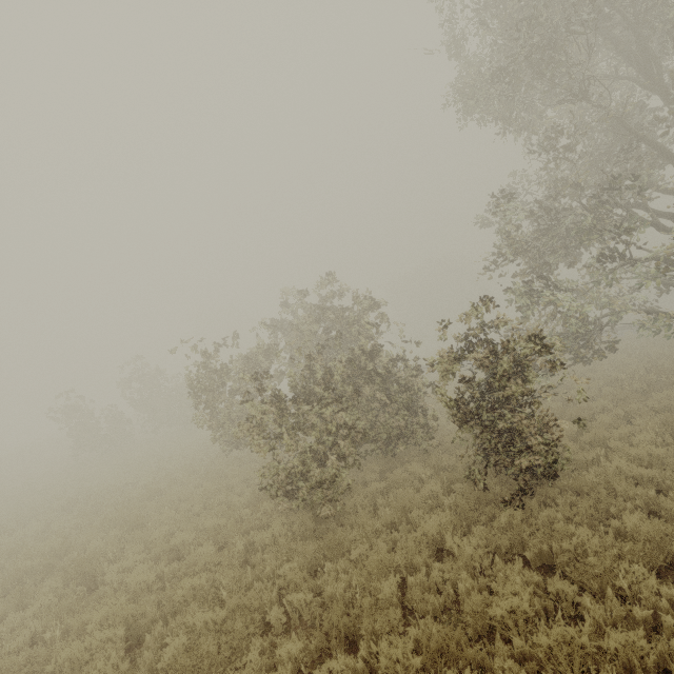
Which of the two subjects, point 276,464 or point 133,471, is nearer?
point 276,464

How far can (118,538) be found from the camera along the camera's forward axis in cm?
1018

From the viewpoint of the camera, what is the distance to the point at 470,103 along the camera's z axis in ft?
39.8

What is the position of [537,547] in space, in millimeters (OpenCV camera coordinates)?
(3421, 3582, 5746)

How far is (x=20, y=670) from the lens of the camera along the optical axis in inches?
229

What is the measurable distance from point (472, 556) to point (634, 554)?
2242mm

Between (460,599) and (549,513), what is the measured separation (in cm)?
255

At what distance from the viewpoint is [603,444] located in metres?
9.06

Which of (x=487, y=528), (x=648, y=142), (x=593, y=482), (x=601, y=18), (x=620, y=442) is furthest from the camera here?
(x=648, y=142)

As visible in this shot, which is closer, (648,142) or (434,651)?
(434,651)

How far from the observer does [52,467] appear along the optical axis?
2600cm

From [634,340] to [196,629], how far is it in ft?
93.1

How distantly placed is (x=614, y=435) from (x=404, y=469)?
5.59 metres

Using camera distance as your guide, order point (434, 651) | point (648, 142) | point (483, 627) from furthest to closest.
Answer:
point (648, 142) > point (483, 627) > point (434, 651)

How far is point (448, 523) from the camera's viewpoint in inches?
259

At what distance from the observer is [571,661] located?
4.09 m

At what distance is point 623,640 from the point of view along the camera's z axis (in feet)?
12.2

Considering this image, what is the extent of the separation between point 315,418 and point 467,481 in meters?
4.28

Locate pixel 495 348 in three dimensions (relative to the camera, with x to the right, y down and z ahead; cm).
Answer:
(327, 23, 695)

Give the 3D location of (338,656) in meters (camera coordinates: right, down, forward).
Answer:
(0.02, 4.23, 4.46)

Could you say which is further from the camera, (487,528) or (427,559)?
(487,528)
